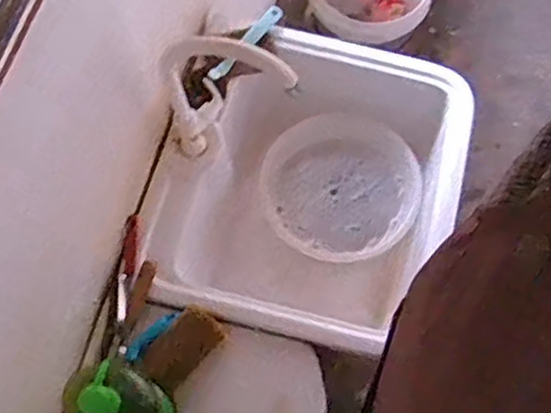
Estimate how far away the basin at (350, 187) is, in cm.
117.1
